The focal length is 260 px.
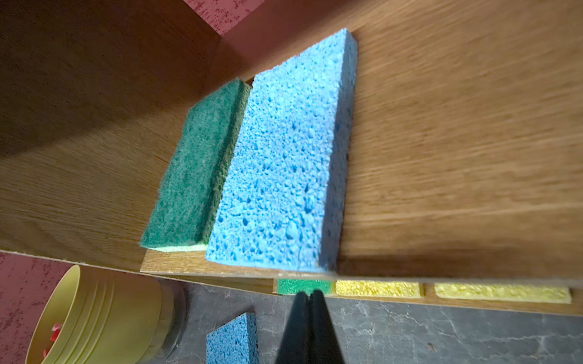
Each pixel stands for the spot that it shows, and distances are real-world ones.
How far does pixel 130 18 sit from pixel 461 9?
26.3 centimetres

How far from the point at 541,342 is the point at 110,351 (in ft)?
1.496

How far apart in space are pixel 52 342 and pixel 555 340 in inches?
21.49

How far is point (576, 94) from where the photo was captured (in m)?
0.073

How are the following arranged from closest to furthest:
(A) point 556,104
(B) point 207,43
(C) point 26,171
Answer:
1. (A) point 556,104
2. (C) point 26,171
3. (B) point 207,43

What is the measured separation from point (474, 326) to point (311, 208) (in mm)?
190

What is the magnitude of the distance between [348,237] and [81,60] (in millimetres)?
237

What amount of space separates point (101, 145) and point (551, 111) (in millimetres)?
267

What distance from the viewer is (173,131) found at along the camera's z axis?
25.5cm

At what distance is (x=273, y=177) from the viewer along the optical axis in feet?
0.429

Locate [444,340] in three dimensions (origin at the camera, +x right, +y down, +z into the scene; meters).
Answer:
(0.123, 0.118, 0.214)

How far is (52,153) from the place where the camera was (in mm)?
189

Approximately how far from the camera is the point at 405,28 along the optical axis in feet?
0.417

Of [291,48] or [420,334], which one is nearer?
[291,48]

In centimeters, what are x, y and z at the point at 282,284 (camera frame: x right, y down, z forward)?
(-0.8, 10.2, 29.1)

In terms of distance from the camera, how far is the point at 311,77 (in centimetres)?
14.1

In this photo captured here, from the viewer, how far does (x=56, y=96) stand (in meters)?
0.193

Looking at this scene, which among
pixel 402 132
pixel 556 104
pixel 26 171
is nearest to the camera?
pixel 556 104

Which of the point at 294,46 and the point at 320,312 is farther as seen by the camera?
the point at 294,46

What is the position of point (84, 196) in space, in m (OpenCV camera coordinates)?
(-0.151, 0.009, 0.200)

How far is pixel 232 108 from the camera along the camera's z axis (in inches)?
7.03

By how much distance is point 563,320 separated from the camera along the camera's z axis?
0.174 metres

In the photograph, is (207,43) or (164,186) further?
(207,43)
